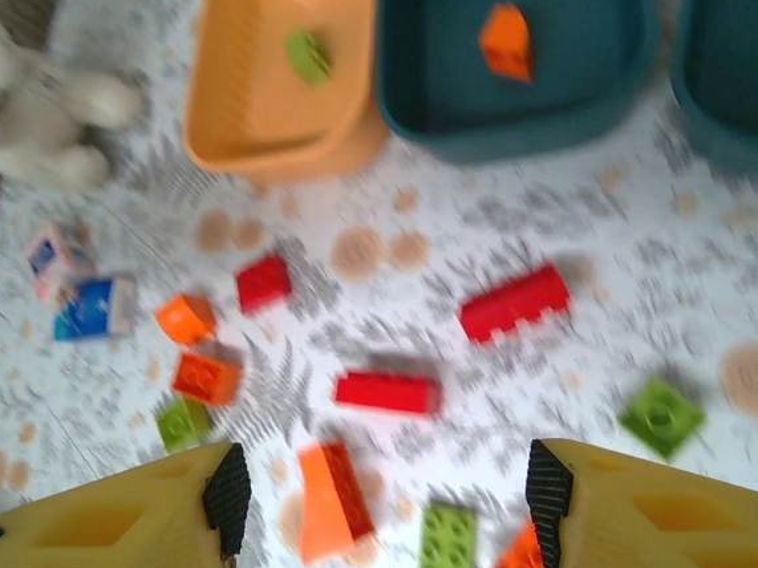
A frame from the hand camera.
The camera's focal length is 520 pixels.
| the orange brick @ (206, 380) width, estimated (inches) | 1.3 |
| which nearer the small green brick @ (660, 417) or the teal tray @ (586, 3) | small green brick |
